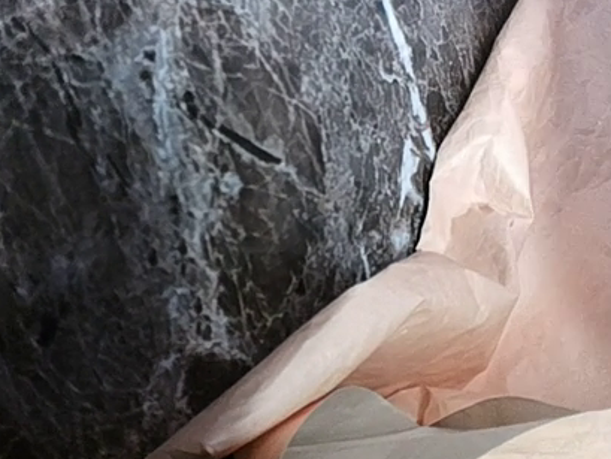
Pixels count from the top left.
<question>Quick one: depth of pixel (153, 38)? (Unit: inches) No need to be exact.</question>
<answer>I'd estimate 3 inches.</answer>
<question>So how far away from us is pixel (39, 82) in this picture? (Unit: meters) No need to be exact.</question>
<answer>Maybe 0.07 meters.</answer>
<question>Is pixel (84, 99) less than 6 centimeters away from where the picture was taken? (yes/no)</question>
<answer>No.</answer>
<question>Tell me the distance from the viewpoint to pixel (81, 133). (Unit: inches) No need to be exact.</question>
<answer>The camera is 3 inches from pixel (81, 133).</answer>
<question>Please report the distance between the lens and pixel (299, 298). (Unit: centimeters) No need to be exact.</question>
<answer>Approximately 11 centimeters.</answer>
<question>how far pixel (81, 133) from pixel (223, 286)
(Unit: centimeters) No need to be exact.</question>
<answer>Estimated: 4 centimeters.</answer>
